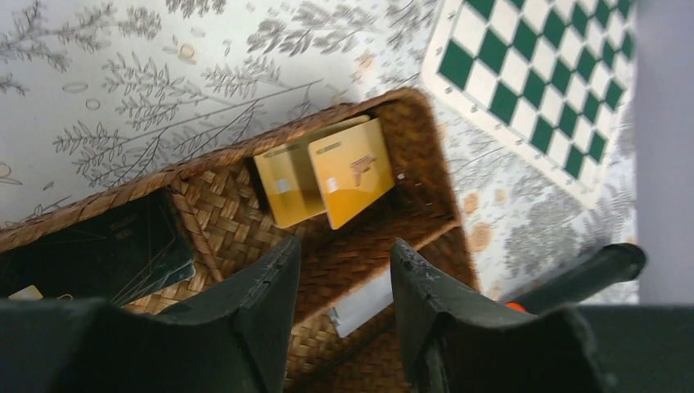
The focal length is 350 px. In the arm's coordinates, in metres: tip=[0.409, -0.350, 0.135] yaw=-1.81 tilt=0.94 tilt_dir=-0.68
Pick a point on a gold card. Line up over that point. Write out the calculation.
Gold card: pixel (350, 161)
Going straight down, the gripper lands at: (273, 222)
Gap right in the image ≈ 0.045 m
Gap up in the image ≈ 0.040 m
Image right, in the arm's axes = (cos(yaw), sin(yaw)) = (cos(-1.81), sin(-1.81)) = (-0.237, -0.972)
Image up, in the arm's axes = (-sin(yaw), cos(yaw)) = (0.972, -0.237)
Move = gap right × image right + gap up × image up = 0.045 × (-0.237, -0.972) + 0.040 × (0.972, -0.237) = (0.028, -0.053) m
Target = tip + move = (0.409, -0.350) + (0.028, -0.053) = (0.437, -0.403) m
Distance to move = √(0.028² + (-0.053)²) = 0.060 m
Lined up before the move (within 0.02 m)? 0.060 ≥ 0.02, so no
